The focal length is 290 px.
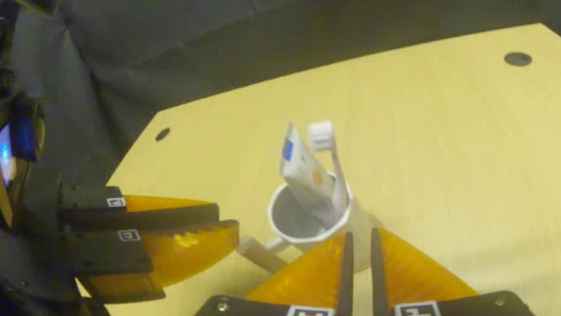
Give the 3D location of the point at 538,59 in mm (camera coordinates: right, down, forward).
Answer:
(459, -188, 321)

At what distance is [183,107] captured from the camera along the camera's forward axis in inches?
33.89

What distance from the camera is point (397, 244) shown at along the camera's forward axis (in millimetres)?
121

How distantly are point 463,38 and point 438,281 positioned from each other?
2.070ft

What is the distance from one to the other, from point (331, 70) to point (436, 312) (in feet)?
2.075

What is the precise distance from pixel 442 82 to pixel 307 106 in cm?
26.6

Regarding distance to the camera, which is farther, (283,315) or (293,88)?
(293,88)

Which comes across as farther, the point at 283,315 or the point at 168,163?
the point at 168,163

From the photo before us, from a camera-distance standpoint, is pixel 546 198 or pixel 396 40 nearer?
pixel 546 198

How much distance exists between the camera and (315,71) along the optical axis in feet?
2.130

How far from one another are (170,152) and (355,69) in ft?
1.625

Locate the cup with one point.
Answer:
(305, 223)

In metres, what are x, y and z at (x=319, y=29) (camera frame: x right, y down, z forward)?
(0.080, -0.335, 0.588)

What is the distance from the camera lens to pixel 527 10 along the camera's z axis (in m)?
0.348

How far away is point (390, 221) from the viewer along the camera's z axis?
305mm

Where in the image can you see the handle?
[257, 251]

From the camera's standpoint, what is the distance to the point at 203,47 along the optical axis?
744 millimetres

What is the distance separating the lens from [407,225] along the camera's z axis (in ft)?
0.954

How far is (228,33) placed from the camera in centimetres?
67.9
